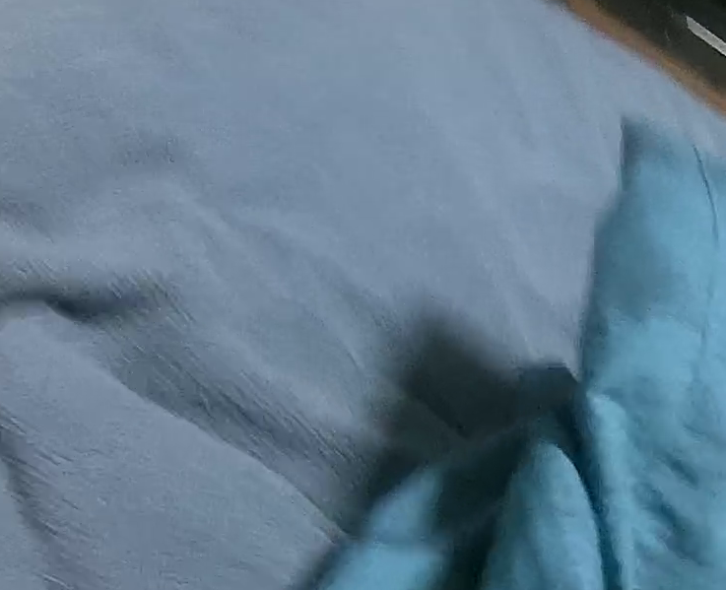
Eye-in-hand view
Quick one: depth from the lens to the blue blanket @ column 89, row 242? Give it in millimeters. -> 299 millimeters
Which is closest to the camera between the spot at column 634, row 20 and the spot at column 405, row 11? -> the spot at column 405, row 11
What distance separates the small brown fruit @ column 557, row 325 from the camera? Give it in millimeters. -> not in frame
